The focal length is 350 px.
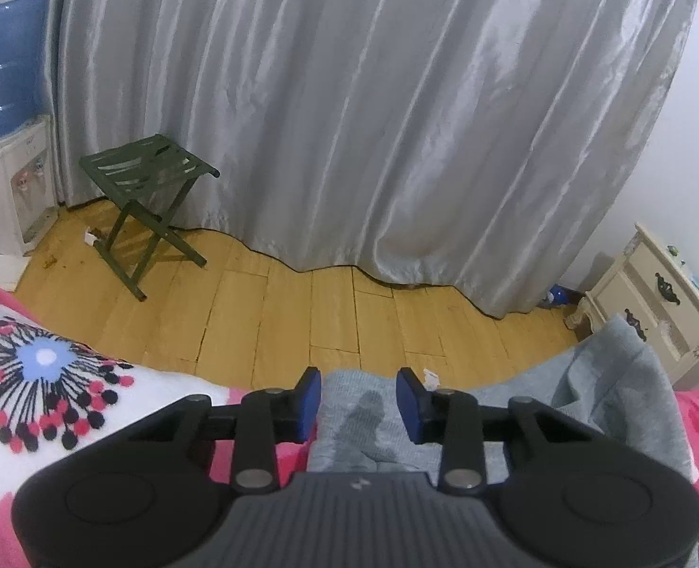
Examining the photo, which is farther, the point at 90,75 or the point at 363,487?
the point at 90,75

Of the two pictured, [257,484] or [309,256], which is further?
[309,256]

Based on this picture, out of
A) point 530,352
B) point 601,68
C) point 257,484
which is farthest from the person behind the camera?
point 530,352

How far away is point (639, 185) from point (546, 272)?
1.822 feet

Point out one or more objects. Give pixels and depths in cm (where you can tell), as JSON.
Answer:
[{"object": "grey pants", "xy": [371, 424]}, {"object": "nightstand", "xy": [660, 300], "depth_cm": 86.7}, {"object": "bed", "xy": [48, 386]}]

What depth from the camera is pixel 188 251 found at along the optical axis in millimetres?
942

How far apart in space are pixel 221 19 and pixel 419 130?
2.007 ft

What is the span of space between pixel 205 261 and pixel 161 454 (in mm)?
982

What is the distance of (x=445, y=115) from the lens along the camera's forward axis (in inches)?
33.24

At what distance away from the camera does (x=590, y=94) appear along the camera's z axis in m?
0.748

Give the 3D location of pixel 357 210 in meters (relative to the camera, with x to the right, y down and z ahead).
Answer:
(0.024, -0.213, 1.009)

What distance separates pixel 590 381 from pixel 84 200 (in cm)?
140.9

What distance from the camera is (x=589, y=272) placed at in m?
1.254

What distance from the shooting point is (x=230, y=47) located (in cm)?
72.4

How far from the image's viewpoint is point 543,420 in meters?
0.081

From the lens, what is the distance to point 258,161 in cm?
92.5

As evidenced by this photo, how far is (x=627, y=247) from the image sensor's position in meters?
1.046

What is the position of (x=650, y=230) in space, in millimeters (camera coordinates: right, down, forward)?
(1236, -229, 1048)
